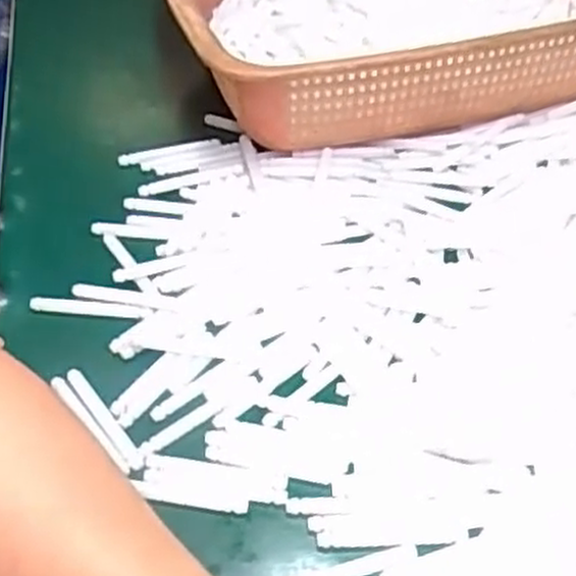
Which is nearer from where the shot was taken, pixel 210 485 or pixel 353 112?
pixel 210 485

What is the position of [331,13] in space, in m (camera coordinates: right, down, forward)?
(0.028, -0.174, 0.497)

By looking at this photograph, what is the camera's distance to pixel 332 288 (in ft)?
1.29

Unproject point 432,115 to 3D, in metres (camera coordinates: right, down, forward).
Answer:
(0.083, -0.098, 0.445)

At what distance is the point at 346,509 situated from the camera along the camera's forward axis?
32.6cm

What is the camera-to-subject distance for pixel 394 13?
499 mm

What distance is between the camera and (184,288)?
0.40 m

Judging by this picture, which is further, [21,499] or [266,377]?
[266,377]

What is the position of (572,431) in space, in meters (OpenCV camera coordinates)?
(0.121, 0.061, 0.335)

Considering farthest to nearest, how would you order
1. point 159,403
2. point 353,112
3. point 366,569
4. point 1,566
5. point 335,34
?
point 335,34
point 353,112
point 159,403
point 366,569
point 1,566

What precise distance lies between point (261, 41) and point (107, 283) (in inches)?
7.91

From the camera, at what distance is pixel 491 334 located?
14.51 inches

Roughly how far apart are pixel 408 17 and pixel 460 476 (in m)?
0.31

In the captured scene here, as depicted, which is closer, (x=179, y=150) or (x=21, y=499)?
(x=21, y=499)

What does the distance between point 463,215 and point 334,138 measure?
85 millimetres

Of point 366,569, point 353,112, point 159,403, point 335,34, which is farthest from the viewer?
point 335,34

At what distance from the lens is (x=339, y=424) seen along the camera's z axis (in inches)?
13.65

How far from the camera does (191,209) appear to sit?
433mm

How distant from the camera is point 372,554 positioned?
31.3cm

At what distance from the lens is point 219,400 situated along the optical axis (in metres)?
0.36

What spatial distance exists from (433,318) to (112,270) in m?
0.16

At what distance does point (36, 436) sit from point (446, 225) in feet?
0.75

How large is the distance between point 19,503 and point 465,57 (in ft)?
0.97
